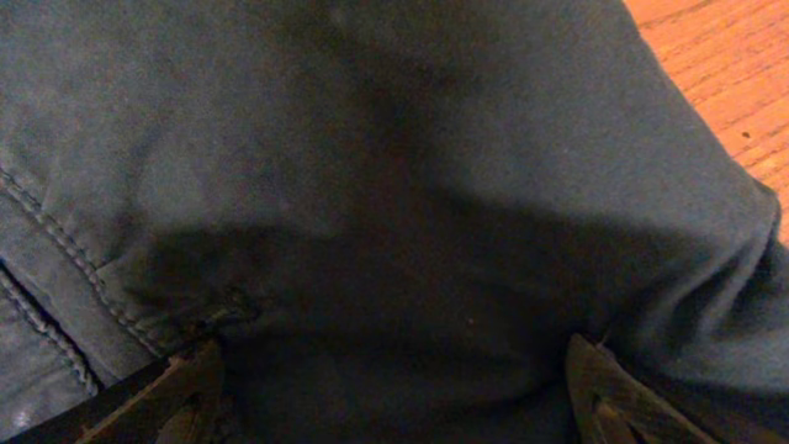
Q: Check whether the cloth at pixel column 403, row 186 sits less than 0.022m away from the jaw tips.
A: no
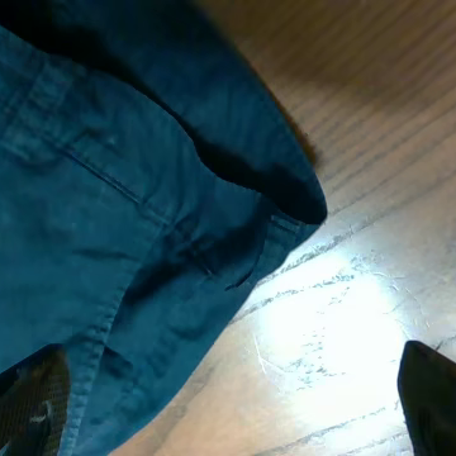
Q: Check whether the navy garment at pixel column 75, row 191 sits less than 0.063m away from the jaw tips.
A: no
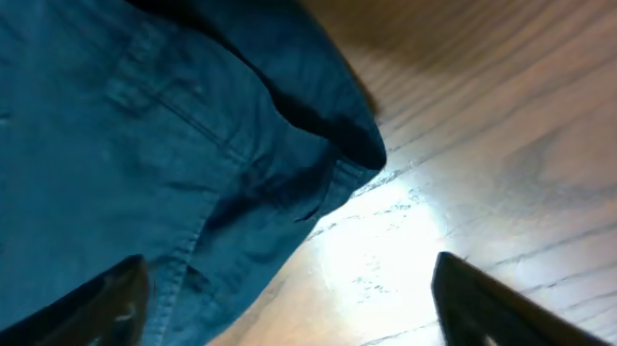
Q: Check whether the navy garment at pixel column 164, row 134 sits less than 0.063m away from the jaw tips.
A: no
